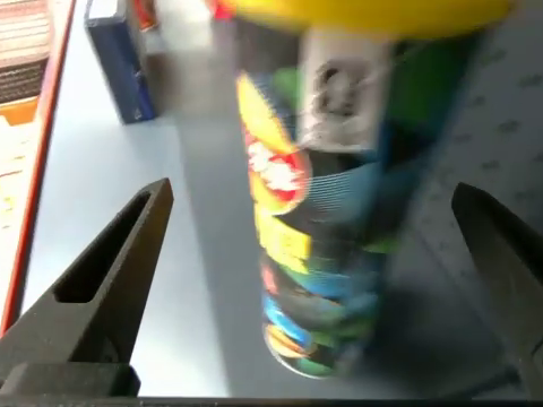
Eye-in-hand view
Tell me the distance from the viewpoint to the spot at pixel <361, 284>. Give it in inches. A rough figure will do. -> I'd estimate 6 inches.
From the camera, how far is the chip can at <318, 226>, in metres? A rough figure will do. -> 0.12 metres.
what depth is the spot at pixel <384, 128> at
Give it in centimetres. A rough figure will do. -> Close to 9 centimetres.
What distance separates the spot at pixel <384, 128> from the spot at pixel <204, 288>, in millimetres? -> Somewhere around 217 millimetres.
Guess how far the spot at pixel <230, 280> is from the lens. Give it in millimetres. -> Somewhere near 283 millimetres.
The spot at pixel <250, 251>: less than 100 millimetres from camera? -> no
